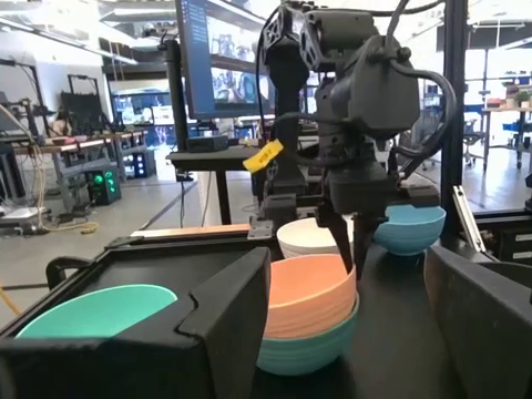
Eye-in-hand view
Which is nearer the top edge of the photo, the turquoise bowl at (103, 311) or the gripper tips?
the gripper tips
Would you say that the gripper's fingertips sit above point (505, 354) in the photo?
yes
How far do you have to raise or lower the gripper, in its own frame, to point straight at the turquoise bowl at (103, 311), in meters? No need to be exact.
0.22 m down
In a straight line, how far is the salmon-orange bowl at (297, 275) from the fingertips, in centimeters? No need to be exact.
37 cm
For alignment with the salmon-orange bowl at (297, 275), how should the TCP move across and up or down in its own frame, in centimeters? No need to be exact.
4 cm to the left, then 19 cm down
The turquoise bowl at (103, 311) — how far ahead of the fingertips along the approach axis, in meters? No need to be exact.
0.26 m
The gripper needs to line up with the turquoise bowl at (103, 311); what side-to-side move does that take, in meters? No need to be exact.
0.27 m to the left
